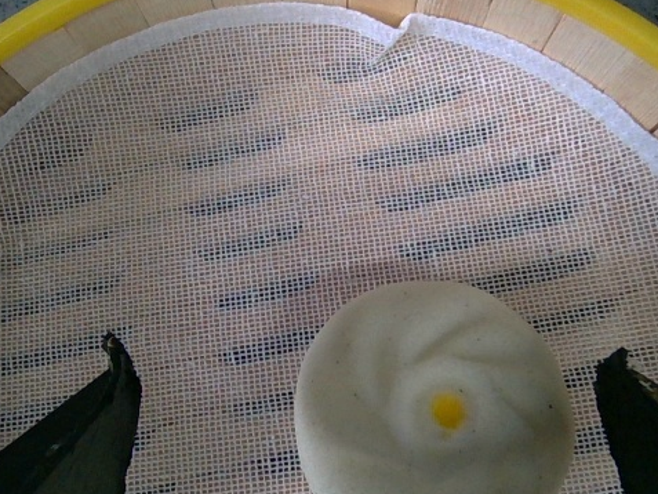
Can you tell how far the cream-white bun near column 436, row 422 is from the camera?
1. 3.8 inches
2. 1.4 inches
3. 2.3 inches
1.
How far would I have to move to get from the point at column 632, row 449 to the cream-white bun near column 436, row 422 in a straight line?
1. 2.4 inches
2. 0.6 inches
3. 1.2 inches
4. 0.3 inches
3.
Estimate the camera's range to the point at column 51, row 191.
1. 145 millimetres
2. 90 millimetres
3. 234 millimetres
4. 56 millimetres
1.
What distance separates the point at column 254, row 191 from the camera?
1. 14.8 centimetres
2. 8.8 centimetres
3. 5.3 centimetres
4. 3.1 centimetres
1.
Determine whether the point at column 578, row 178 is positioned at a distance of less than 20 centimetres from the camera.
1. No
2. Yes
2.
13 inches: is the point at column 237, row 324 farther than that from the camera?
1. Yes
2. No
2.
